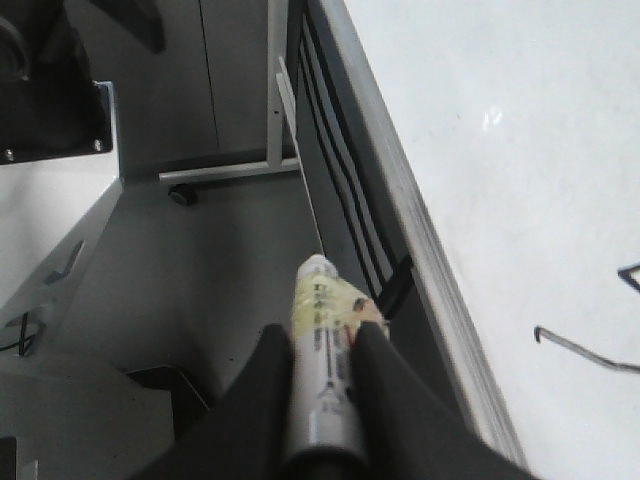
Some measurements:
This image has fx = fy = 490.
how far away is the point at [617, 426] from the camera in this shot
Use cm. 22.3 cm.
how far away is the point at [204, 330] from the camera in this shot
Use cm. 119.5 cm.
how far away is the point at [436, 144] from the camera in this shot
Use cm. 32.3 cm.
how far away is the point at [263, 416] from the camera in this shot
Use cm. 7.6 cm.
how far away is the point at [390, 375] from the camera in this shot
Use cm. 8.8 cm.
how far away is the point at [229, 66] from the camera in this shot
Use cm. 105.0 cm.
